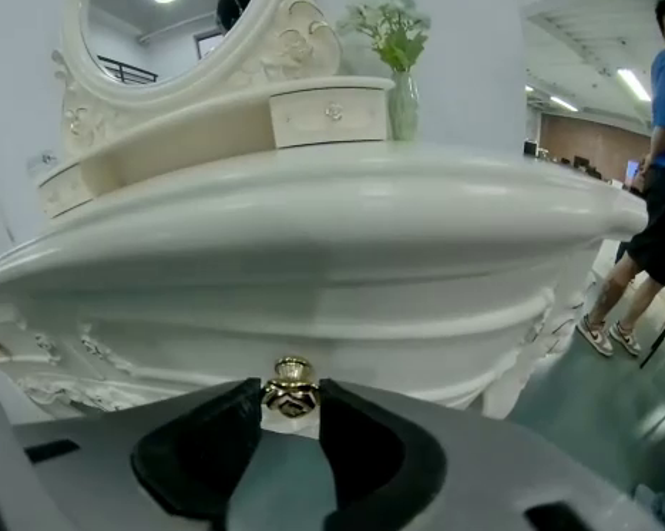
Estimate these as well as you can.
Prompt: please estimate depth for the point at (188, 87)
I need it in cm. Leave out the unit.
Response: 28.5

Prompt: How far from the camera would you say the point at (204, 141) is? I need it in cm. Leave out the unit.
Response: 32.9

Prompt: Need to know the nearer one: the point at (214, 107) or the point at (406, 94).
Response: point at (214, 107)

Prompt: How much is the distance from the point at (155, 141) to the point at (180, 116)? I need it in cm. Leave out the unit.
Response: 10.8

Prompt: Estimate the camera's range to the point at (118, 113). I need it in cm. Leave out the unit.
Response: 25.9

